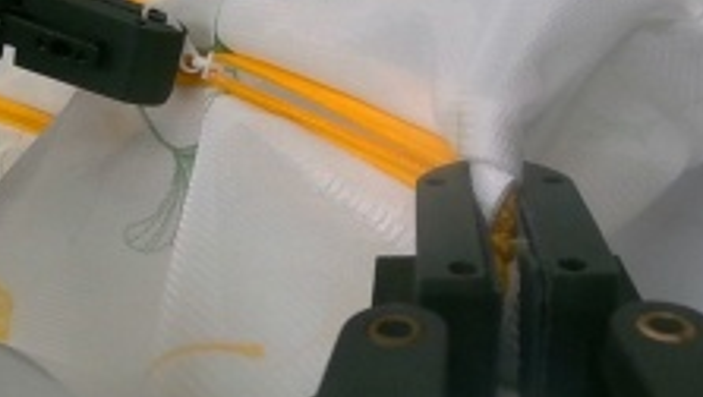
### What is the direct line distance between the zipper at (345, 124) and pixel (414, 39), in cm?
Looks like 2.5 cm.

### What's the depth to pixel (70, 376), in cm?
The camera is 24.3 cm from pixel (70, 376).

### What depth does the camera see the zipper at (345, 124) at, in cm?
About 16.1 cm.

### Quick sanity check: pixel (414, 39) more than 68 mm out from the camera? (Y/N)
Y

